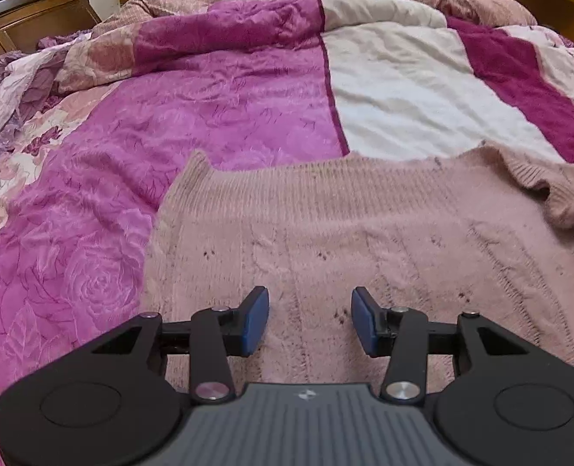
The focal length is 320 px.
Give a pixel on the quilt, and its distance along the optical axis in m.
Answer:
[231,120], 0.379 m

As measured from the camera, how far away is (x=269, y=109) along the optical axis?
0.392 meters

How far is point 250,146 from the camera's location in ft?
1.087

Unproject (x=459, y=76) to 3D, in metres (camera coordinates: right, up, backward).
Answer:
(0.294, 0.270, -0.455)

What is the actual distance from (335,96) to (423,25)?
0.360m

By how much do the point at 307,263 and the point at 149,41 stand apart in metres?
0.586

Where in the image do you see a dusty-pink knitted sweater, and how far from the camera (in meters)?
(352, 242), 0.208 meters

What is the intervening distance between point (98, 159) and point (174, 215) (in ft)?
0.654

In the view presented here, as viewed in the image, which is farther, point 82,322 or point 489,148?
point 489,148

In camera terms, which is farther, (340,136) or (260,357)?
(340,136)

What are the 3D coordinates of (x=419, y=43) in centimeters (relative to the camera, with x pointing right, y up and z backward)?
(24.2, 35.2, -48.9)

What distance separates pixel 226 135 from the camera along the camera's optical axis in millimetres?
353

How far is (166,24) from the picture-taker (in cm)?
50.9

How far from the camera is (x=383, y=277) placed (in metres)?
0.183

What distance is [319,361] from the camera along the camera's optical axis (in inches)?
6.03

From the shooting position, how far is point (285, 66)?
1.627ft

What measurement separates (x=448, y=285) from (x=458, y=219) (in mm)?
63

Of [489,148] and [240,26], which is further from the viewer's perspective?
[240,26]

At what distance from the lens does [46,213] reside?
0.280 meters
